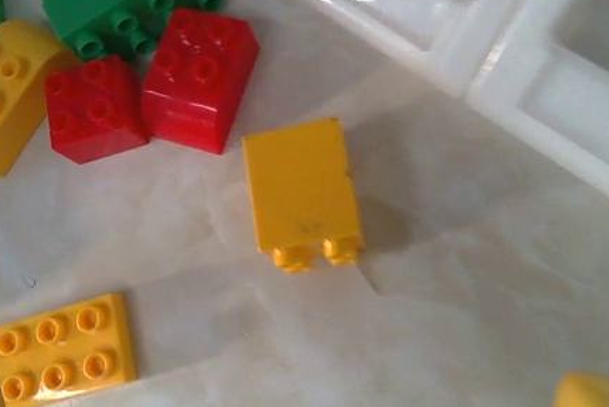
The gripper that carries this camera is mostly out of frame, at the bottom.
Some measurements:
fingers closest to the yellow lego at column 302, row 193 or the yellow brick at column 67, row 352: The yellow lego.
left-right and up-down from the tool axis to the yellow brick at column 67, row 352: 7.4 cm left; 6.4 cm down.
